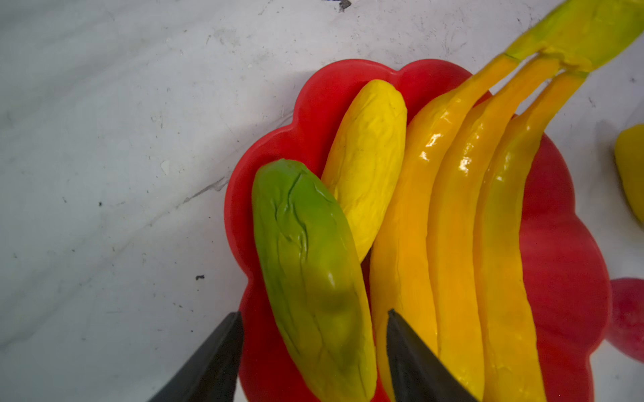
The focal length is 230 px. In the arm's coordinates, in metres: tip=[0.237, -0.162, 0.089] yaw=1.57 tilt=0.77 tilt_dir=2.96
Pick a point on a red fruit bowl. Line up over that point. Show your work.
Red fruit bowl: at (564, 267)
Spot straight below the gripper: (312, 325)
Gap right in the image: about 0.190 m
Gap up in the image: about 0.023 m
Image right, in the arm's axes = (cos(yaw), sin(yaw)) = (cos(1.57), sin(1.57)) = (0.001, 1.000)
Image up, in the arm's axes = (-sin(yaw), cos(yaw)) = (-1.000, 0.001)
Move = gap right * image right + gap up * image up = 0.190 * (0.001, 1.000) + 0.023 * (-1.000, 0.001) = (-0.023, 0.190) m
Target = tip + move = (0.237, -0.162) + (-0.023, 0.190) = (0.214, 0.028) m
Length of the move = sqrt((-0.023)^2 + 0.190^2) = 0.191 m
Lined up to begin with (within 0.02 m)? 0.191 >= 0.02, so no
